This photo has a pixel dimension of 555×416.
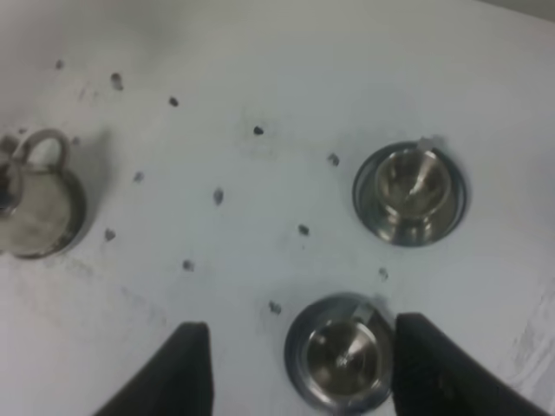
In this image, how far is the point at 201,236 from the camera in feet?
1.57

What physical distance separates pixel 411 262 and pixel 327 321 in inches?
3.67

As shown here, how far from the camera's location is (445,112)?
1.539 ft

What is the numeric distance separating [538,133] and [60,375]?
0.47 meters

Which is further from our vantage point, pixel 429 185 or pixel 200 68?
pixel 200 68

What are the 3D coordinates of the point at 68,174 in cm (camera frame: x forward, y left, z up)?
(50.6, 20.0, 3.5)

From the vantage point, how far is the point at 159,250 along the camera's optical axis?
1.587ft

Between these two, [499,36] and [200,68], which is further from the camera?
[200,68]

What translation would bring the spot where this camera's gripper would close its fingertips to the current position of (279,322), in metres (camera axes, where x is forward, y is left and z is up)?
(0.329, 0.001, -0.065)

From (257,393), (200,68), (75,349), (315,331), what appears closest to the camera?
(315,331)

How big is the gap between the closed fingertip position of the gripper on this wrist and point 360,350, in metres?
0.30

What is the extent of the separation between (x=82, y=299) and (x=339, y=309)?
238 millimetres

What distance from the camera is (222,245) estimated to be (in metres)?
0.47

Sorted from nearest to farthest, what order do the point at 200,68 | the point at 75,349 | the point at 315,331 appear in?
the point at 315,331, the point at 75,349, the point at 200,68

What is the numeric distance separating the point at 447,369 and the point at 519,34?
18.46 inches

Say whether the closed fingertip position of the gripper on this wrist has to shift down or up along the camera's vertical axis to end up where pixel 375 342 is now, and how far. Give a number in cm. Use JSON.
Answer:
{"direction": "down", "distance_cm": 6.9}

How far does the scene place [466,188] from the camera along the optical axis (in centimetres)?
44.9

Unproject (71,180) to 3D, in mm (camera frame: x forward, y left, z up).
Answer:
(501, 194, 29)

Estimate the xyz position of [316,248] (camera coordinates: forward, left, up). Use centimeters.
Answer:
(45.9, -3.6, -3.3)

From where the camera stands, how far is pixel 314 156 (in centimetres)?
48.0

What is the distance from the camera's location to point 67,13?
564mm

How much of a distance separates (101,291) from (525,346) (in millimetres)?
363

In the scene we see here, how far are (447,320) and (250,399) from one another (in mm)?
175

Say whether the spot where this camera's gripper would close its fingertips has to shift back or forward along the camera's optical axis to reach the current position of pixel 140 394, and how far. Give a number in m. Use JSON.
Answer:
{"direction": "back", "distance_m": 0.034}

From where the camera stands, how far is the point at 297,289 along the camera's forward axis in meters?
0.45

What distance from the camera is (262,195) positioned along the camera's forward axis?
18.89 inches

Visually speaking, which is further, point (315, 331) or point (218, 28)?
point (218, 28)
